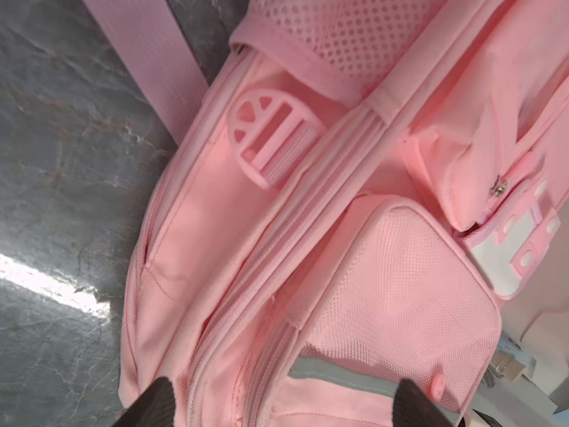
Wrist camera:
<question>hmm, the pink strap... left of my hand or right? Reply in plain English.</question>
<answer>The lateral correction needed for the pink strap is to the left.</answer>
<question>Depth estimate for the pink strap, please. Reply in plain English.</question>
<answer>The pink strap lies at roughly 12.0 centimetres from the camera.</answer>
<question>Estimate the vertical offset, in the tool frame, from the end-effector axis to the pink strap. Reply in plain English.</question>
<answer>The up/down offset of the pink strap from the tool axis, in the gripper frame, is 9.3 centimetres up.</answer>
